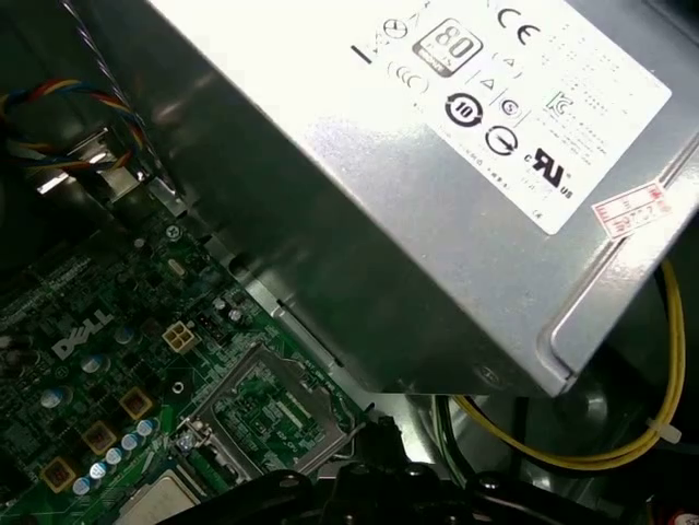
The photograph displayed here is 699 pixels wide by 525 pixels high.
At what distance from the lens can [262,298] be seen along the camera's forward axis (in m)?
0.21

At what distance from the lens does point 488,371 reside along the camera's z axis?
75 millimetres

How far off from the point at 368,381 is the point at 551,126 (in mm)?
132

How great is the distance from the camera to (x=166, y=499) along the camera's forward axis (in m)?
0.17

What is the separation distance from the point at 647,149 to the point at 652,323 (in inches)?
5.25

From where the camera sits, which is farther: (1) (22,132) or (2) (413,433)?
(2) (413,433)

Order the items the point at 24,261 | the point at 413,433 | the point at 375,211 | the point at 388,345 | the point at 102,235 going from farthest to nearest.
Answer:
the point at 413,433
the point at 102,235
the point at 24,261
the point at 388,345
the point at 375,211

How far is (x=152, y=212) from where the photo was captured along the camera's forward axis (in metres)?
0.20

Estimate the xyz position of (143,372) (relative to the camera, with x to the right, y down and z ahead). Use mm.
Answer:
(-90, 45, 186)

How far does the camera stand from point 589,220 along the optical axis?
7.2cm

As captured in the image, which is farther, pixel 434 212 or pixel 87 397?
pixel 87 397

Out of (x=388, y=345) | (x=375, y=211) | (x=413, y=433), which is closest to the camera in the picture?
(x=375, y=211)

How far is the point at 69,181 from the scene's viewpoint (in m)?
0.17

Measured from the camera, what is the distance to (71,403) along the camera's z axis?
7.05 inches

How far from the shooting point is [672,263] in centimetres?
14.9

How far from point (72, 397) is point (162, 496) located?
0.186 ft

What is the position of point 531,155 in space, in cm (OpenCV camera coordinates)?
(3.1, -1.9, 7.3)

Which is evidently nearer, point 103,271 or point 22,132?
point 22,132

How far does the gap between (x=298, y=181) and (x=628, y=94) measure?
0.06 m

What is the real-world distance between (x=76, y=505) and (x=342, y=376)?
0.388 feet

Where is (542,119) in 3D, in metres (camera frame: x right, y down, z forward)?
(0.034, -0.026, 0.076)

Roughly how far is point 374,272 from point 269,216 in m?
0.04

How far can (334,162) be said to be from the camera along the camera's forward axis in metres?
0.07
